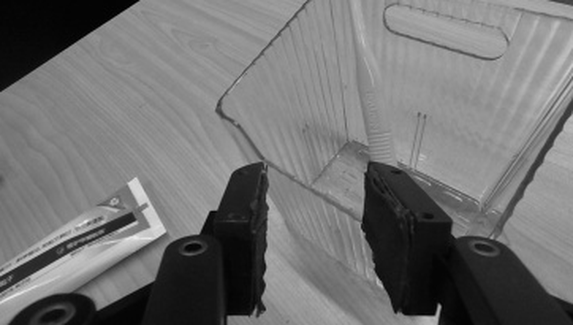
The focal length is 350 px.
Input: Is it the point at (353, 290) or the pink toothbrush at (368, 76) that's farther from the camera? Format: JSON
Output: {"estimate": "point at (353, 290)"}
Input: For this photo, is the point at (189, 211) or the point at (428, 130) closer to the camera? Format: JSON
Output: {"estimate": "point at (428, 130)"}
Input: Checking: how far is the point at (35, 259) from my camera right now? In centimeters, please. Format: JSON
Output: {"estimate_cm": 21.7}
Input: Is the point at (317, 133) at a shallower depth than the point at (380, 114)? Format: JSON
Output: {"estimate": false}
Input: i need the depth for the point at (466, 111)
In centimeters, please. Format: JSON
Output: {"estimate_cm": 17.7}
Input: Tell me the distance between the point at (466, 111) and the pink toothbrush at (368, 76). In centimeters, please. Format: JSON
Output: {"estimate_cm": 5.8}
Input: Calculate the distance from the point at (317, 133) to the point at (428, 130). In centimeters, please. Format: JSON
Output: {"estimate_cm": 6.5}
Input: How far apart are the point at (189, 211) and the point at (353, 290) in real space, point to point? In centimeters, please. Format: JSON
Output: {"estimate_cm": 12.5}
